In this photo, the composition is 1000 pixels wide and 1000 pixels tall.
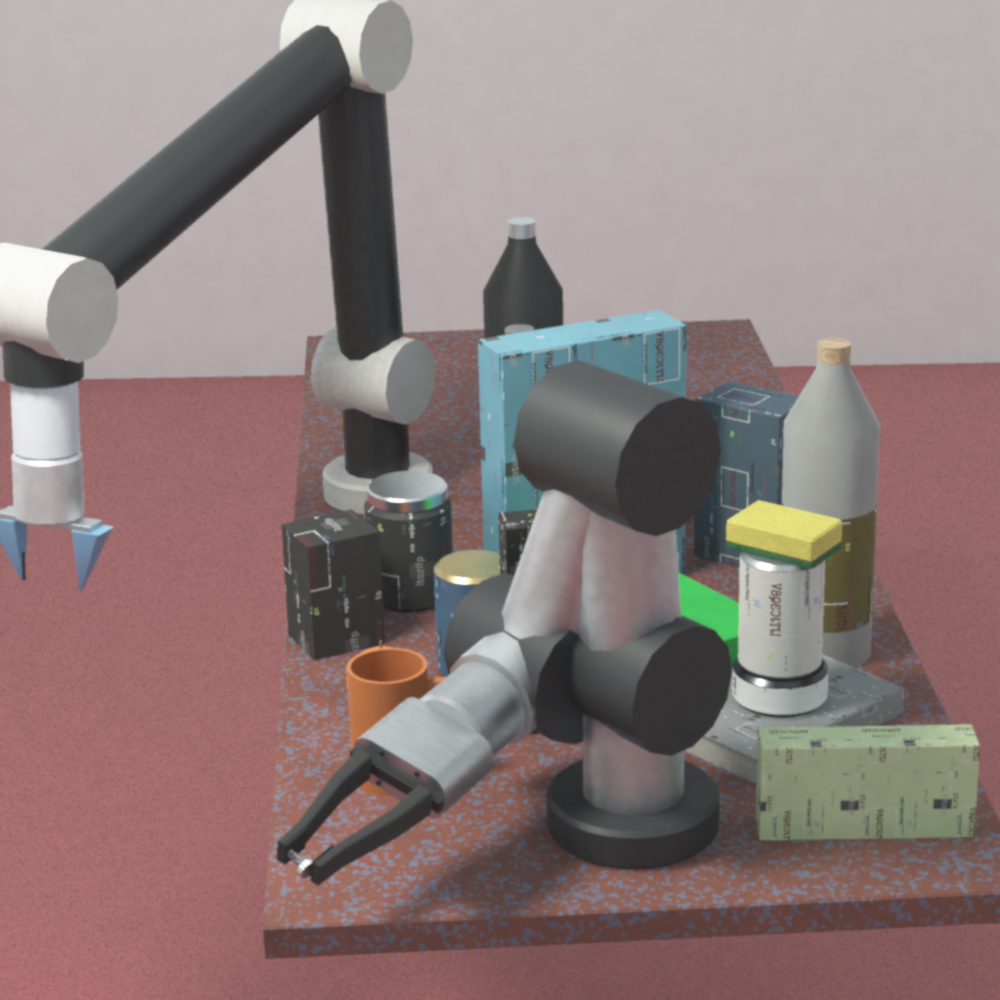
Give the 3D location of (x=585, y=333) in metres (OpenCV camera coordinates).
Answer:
(0.084, -0.163, 2.296)

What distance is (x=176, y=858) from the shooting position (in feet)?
10.539

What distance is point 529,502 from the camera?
7.568 feet

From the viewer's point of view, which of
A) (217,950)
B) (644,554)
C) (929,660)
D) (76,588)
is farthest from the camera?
(76,588)

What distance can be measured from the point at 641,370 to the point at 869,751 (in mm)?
556

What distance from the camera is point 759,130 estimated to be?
15.953ft

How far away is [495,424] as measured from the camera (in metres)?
2.284

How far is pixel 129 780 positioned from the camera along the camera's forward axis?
3419mm

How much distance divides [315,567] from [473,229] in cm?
280.7

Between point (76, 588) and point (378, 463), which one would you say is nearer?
point (378, 463)

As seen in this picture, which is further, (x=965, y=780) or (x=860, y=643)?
(x=860, y=643)

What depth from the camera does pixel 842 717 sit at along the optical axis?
2067 mm

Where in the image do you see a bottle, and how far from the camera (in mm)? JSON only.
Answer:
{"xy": [837, 489], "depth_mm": 2138}

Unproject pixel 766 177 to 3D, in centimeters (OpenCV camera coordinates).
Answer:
(55.8, -67.5, 490.0)

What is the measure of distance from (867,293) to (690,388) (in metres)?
2.134

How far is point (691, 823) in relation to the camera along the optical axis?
188.7cm

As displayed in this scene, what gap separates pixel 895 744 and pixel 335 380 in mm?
894

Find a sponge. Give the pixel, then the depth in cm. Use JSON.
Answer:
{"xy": [784, 534], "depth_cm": 201.4}

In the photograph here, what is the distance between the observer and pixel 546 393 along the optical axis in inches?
71.02
